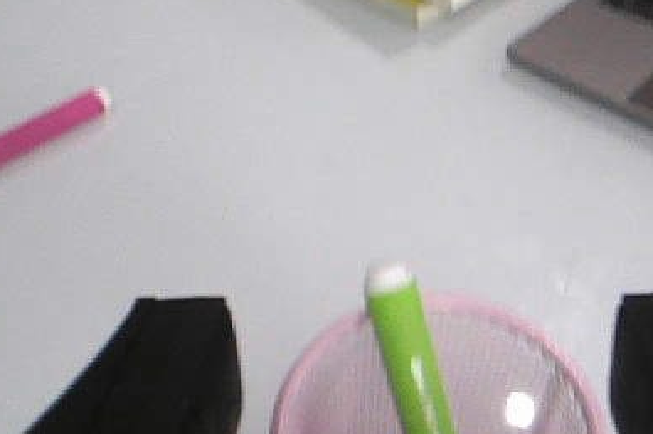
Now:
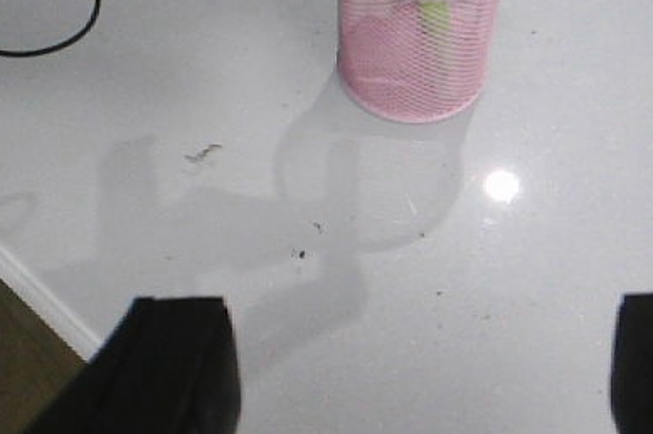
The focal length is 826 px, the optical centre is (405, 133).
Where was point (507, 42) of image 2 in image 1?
out of view
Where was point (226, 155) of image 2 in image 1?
out of view
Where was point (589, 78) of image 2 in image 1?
out of view
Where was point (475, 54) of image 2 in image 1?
out of view
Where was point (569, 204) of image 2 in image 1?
out of view
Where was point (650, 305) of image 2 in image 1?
on the gripper
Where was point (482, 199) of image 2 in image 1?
out of view
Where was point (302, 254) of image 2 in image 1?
out of view
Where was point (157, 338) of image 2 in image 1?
on the gripper
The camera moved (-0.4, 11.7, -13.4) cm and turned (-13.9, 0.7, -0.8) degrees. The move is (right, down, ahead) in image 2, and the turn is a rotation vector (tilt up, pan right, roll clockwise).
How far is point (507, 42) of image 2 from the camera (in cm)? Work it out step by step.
Same point in image 1: out of view, so can't triangulate
Depth by eye ~ 46.2 cm
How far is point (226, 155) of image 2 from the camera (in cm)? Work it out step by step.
Same point in image 1: out of view, so can't triangulate
Depth by eye ~ 41.0 cm
